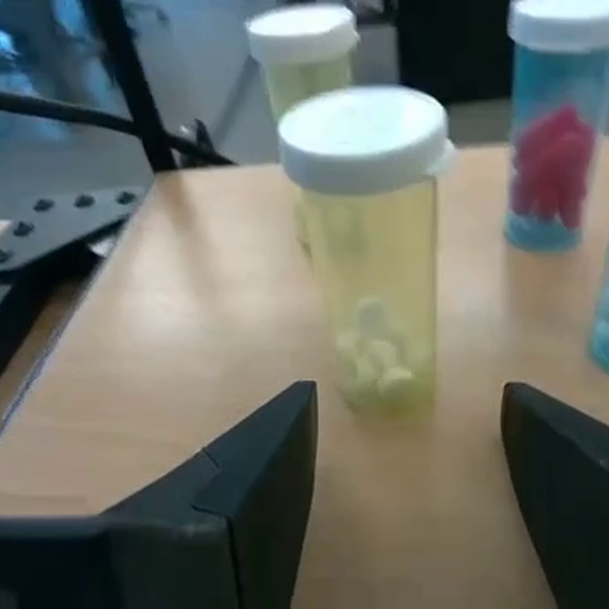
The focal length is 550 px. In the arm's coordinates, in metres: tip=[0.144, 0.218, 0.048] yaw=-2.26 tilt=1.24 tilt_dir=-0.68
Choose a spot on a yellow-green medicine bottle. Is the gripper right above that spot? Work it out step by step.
Yellow-green medicine bottle: at (366, 144)
Spot straight below the gripper: (412, 405)
Offset right in the image ≈ -0.008 m
Offset up in the image ≈ 0.003 m
Image right, in the arm's axes = (cos(yaw), sin(yaw)) = (cos(-2.26), sin(-2.26)) = (-0.636, -0.772)
Image up, in the arm's axes = (-sin(yaw), cos(yaw)) = (0.772, -0.636)
Move = offset right × image right + offset up × image up = -0.008 × (-0.636, -0.772) + 0.003 × (0.772, -0.636) = (0.007, 0.004) m
New position = tip + move = (0.144, 0.218) + (0.007, 0.004) = (0.151, 0.222) m
Length of the move = √(0.007² + 0.004²) = 0.008 m
Lined up (within 0.02 m)? 0.008 < 0.02, so yes
